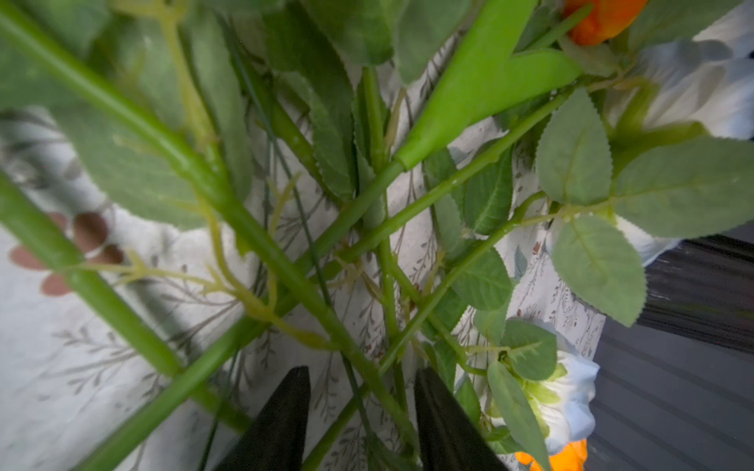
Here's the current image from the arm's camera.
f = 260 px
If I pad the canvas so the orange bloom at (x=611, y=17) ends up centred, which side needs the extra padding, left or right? Right
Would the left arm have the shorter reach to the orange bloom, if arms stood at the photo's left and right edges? No
